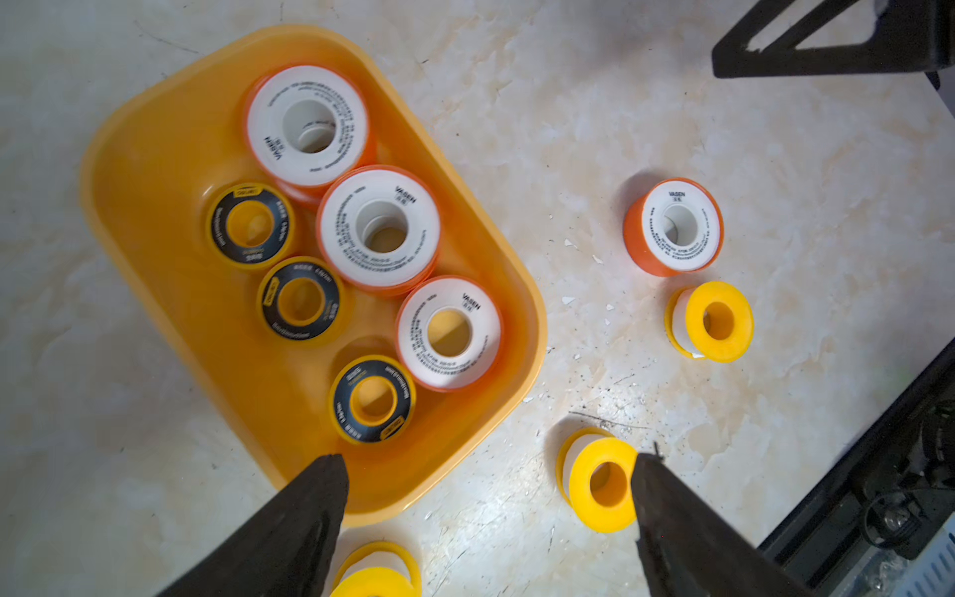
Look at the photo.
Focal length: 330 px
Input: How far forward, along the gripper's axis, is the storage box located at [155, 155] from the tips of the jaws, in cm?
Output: 13.9 cm
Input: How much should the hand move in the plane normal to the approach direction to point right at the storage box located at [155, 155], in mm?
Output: left: 185 mm, up: 65 mm
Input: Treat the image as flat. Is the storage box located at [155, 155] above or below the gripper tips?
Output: above
